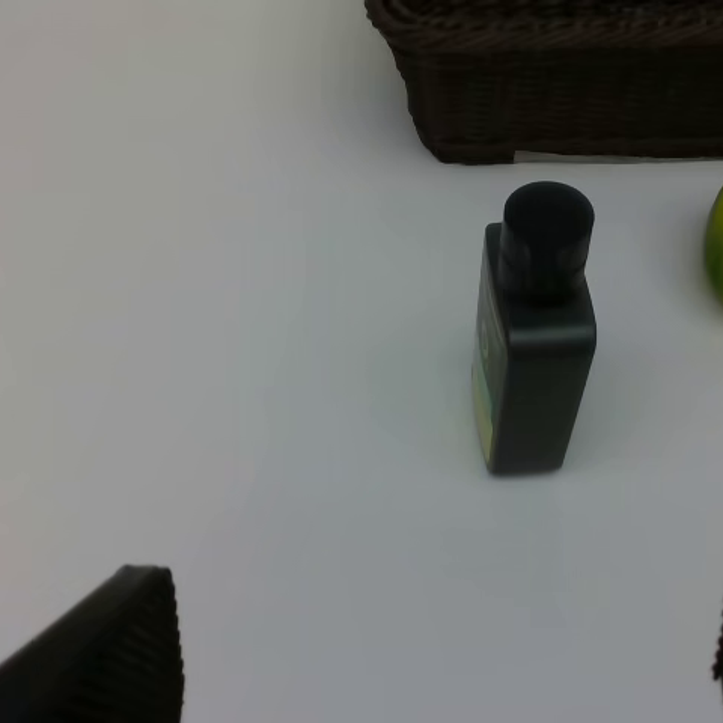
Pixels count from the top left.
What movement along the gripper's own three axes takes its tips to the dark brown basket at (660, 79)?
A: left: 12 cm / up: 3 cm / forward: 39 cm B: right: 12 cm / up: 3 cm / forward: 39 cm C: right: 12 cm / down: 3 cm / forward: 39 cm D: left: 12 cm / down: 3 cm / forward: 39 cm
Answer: B
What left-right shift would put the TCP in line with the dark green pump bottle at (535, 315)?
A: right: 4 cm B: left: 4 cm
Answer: A
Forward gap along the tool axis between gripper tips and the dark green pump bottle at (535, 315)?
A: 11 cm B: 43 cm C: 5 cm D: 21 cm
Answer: D
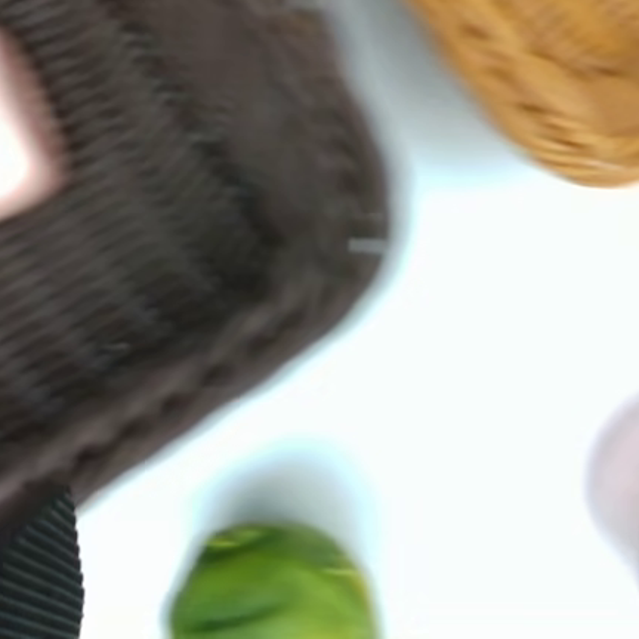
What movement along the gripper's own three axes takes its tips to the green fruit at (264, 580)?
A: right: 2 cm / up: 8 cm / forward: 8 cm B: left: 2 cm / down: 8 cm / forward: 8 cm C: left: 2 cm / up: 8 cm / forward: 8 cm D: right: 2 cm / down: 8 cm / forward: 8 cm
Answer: B
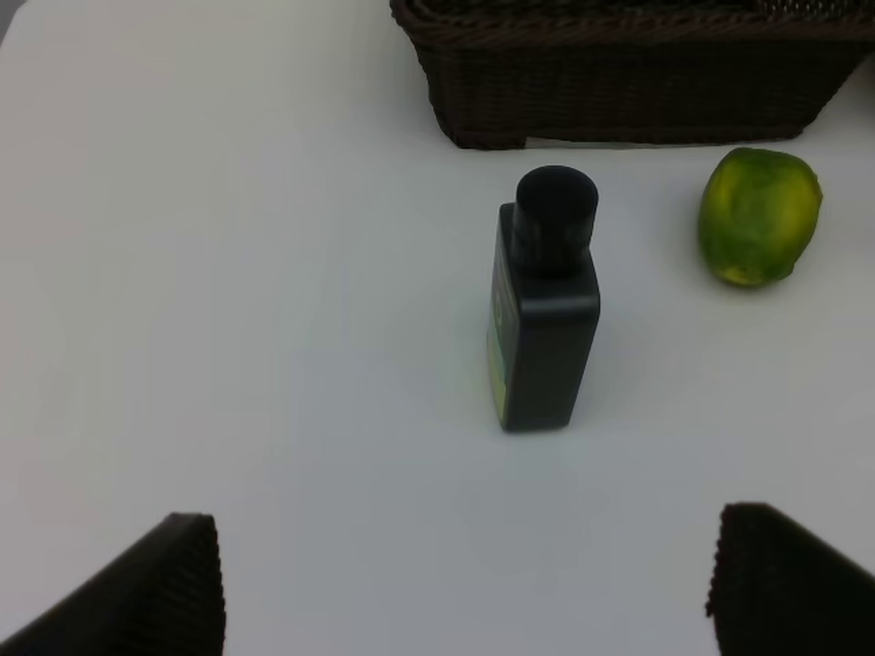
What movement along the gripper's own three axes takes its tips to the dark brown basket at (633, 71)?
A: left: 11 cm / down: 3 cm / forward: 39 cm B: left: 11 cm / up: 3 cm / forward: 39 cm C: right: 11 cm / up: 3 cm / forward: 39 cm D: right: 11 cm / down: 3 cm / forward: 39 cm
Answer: C
